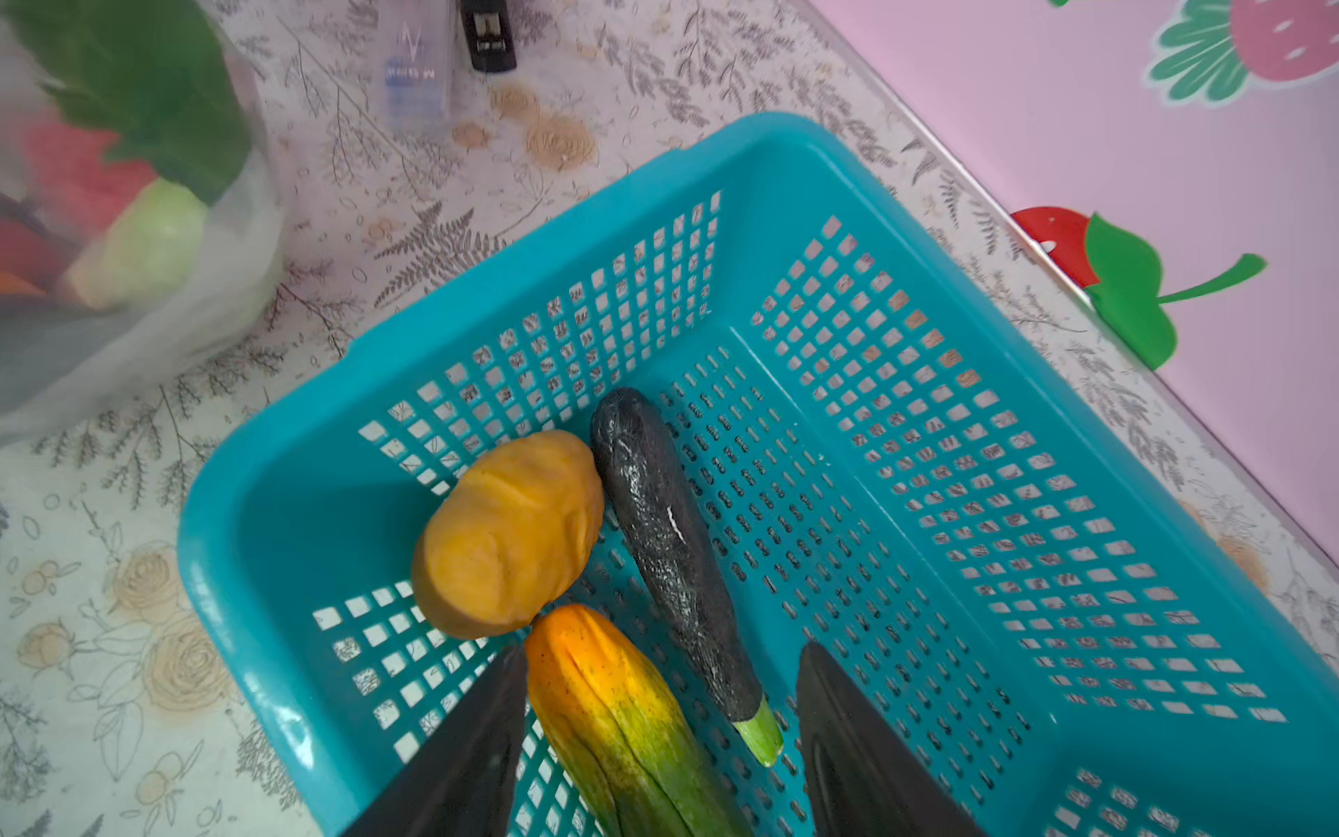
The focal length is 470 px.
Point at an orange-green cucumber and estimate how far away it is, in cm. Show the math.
Position in the image: (623, 724)
Endpoints: (565, 772), (679, 707)
Span in pixels = sqrt((679 - 565)^2 + (772 - 707)^2) = 131 px
Physical span ≈ 4.8 cm
Depth = focal length * physical span / span in pixels = 470 * 4.8 / 131 = 17.2 cm
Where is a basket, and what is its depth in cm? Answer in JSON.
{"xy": [834, 155], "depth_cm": 19.9}
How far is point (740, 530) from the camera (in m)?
0.25
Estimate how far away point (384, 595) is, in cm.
17.1
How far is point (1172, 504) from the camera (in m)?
0.18
